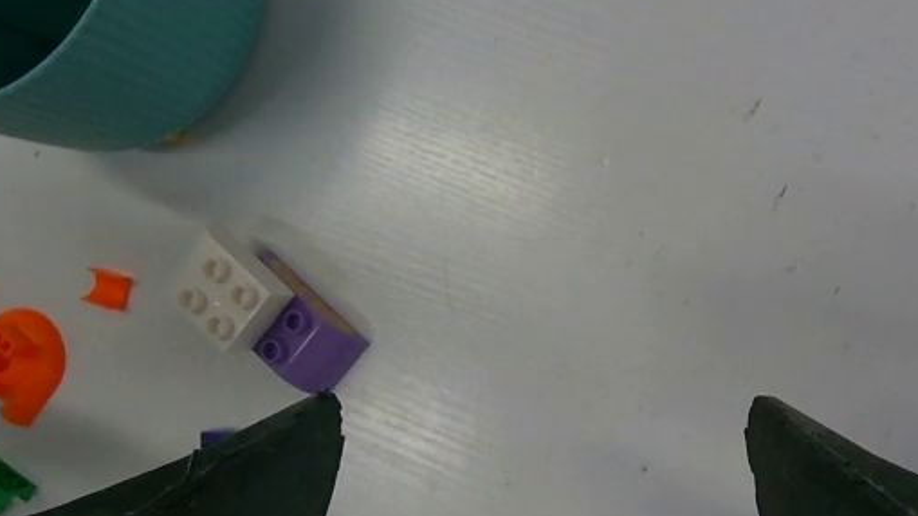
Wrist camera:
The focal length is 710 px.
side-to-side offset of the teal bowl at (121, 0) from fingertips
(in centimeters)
My estimate is 14.1 cm left.
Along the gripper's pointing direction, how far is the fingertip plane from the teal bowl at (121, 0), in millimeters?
Something like 146 mm.
